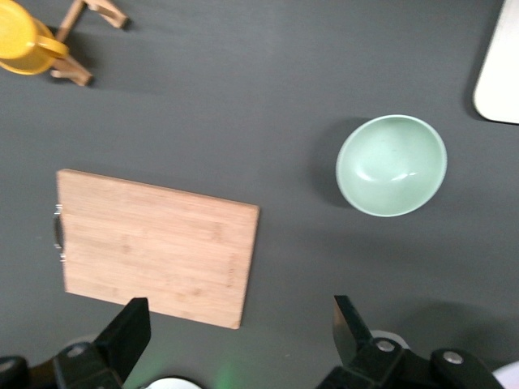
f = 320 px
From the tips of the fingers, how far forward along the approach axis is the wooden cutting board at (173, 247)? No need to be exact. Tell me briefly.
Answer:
Around 36 cm forward.
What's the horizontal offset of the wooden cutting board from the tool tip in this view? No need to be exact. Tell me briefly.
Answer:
Just about 14 cm left.
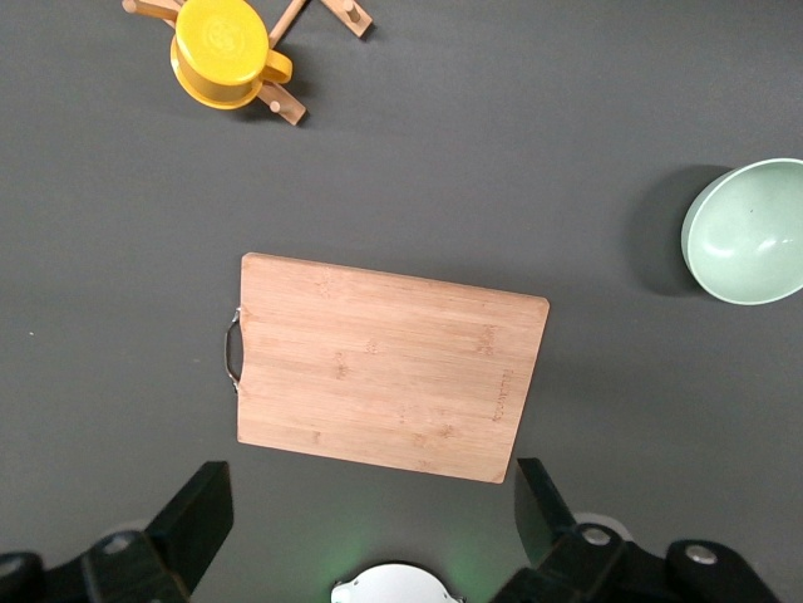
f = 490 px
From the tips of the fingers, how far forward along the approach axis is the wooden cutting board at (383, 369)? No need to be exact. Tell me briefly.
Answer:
Around 38 cm forward.
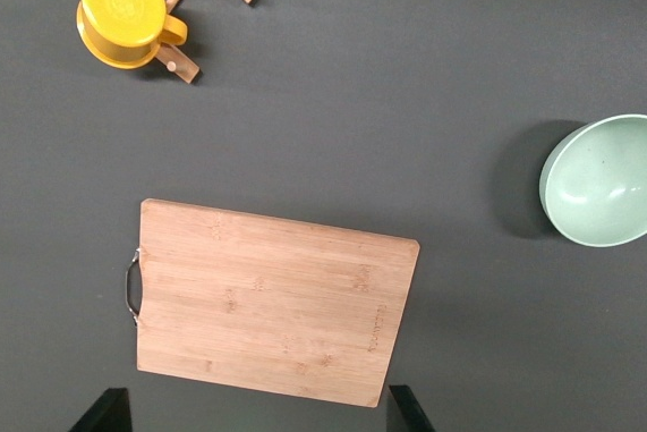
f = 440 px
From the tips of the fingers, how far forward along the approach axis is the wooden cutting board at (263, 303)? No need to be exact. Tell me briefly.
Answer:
Around 38 cm forward.
